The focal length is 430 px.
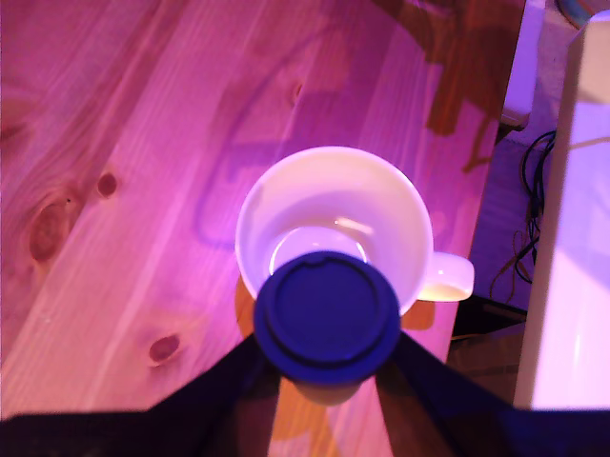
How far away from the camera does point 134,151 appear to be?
266mm

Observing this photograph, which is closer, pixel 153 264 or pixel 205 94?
pixel 153 264

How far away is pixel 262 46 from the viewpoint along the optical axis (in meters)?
0.295

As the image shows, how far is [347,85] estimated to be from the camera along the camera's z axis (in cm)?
29.2

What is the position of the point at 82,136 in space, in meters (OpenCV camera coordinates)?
(-0.135, -0.056, 0.266)

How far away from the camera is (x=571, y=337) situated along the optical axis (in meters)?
0.250

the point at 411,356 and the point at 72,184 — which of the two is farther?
the point at 72,184

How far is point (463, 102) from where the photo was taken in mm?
296

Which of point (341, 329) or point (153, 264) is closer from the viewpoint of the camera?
point (341, 329)

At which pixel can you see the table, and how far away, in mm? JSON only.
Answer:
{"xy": [143, 142], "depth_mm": 268}

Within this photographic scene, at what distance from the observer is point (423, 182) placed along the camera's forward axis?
0.908 feet

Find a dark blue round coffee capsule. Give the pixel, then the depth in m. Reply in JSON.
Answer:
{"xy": [327, 318], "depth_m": 0.086}

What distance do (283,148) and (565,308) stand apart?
193 millimetres

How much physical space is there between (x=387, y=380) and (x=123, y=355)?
176mm

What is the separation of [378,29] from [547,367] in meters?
0.244

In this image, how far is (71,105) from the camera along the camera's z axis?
27.1 centimetres

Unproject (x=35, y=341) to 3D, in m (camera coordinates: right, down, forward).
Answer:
(-0.143, 0.060, 0.232)

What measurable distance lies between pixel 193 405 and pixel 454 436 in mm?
46

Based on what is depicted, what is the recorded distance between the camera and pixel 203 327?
9.51 inches

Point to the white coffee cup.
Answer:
[380, 210]
